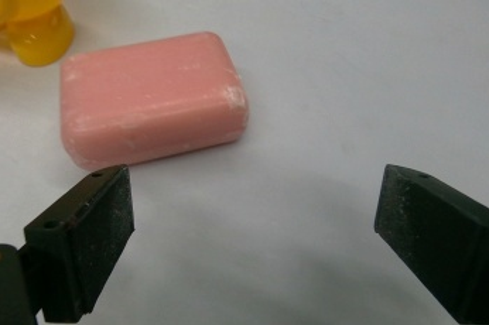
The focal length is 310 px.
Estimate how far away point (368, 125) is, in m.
0.16
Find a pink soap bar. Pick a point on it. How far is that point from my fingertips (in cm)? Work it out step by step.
Where the fingertips would meet: pixel (252, 187), depth ~ 11.2 cm
Pink soap bar: pixel (154, 102), depth ~ 12.5 cm
Forward = object depth - fingertip depth = 12.5 - 11.2 = 1.3 cm
Right of the fingertips ~ -3.9 cm
Down from the fingertips ~ -3.4 cm
Distance = sqrt(forward**2 + right**2 + down**2) = sqrt(1.3**2 + (-3.9)**2 + (-3.4)**2) = 5.3 cm
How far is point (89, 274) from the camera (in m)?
0.07
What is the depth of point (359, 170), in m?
0.14
